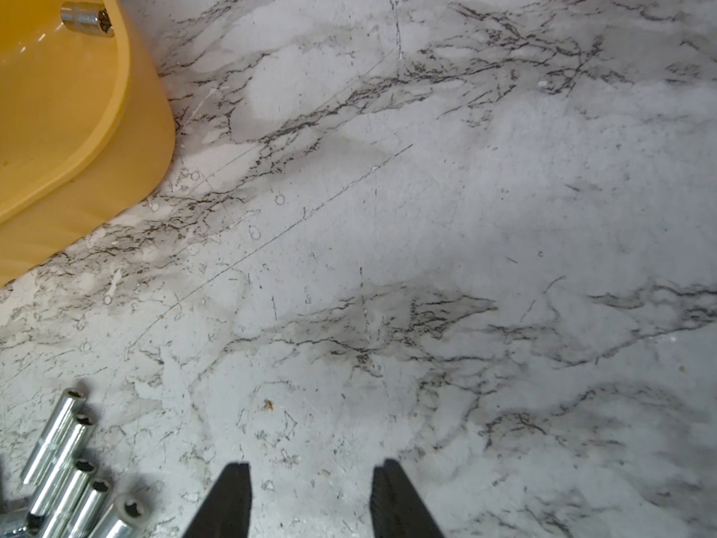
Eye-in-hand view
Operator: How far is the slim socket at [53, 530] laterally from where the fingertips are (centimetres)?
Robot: left by 13.1 centimetres
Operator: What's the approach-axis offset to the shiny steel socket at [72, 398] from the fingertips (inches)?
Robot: 3.6 inches
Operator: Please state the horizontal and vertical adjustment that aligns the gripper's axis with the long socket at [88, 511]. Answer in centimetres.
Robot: left by 11.3 centimetres, then down by 10.0 centimetres
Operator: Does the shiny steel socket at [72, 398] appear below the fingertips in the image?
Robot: no
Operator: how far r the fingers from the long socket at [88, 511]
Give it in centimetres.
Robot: 16.2 centimetres
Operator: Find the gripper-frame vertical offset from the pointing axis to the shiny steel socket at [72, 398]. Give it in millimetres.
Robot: down by 62 millimetres
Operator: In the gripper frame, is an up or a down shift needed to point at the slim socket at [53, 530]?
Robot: down
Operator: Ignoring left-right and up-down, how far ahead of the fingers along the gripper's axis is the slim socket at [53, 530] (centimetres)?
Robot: 5.5 centimetres
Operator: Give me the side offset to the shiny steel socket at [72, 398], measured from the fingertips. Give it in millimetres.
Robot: left by 129 millimetres
